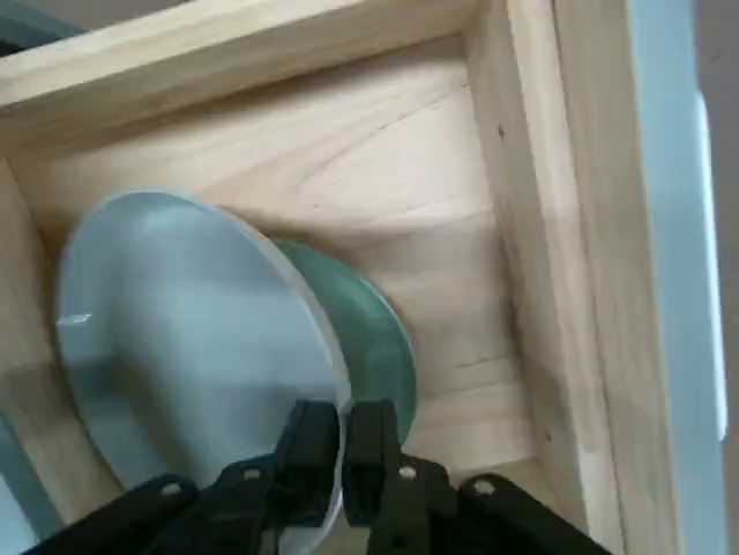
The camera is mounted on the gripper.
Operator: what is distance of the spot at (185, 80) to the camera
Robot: Approximately 7.4 inches
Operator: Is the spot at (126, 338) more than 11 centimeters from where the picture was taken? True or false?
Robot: True
